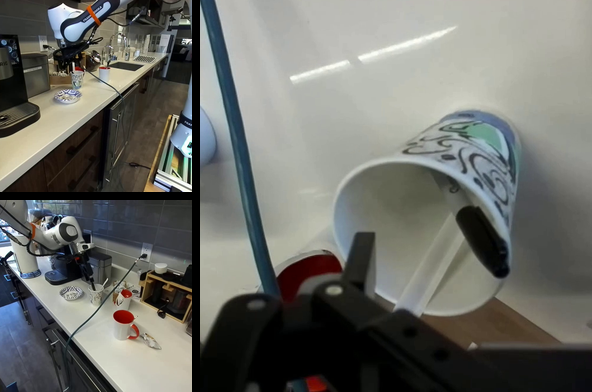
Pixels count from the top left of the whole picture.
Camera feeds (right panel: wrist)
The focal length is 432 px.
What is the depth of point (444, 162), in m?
0.181
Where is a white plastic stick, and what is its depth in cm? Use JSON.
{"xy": [429, 268], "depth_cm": 21.4}
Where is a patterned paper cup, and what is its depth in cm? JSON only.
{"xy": [467, 151], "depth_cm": 20.1}
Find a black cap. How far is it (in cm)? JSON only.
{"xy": [482, 242], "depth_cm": 18.1}
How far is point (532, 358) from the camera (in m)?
0.092
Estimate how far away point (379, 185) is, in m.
0.218
